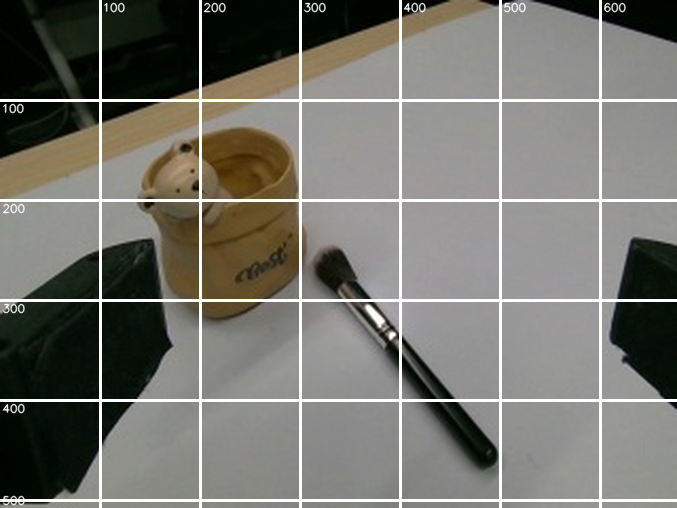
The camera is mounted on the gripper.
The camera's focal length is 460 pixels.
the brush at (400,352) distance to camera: 23.2 centimeters.
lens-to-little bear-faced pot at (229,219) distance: 21.8 centimeters.
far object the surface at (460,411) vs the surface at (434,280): The surface at (434,280).
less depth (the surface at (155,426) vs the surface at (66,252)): The surface at (155,426).
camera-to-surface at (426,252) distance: 28.9 centimeters.
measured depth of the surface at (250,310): 26.5 centimeters.
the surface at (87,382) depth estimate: 7.0 centimeters.
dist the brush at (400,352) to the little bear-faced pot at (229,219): 10.7 centimeters.
